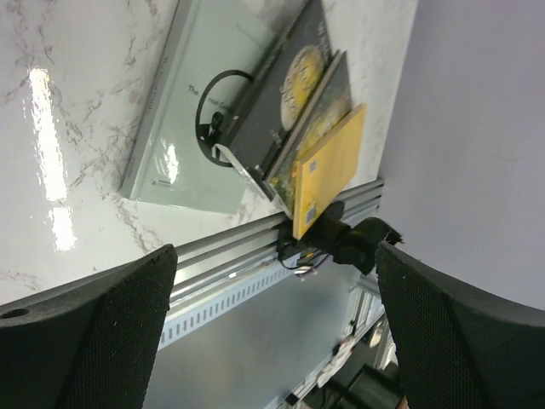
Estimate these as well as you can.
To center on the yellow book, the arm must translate right.
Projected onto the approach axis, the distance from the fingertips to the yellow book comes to 0.30 metres.
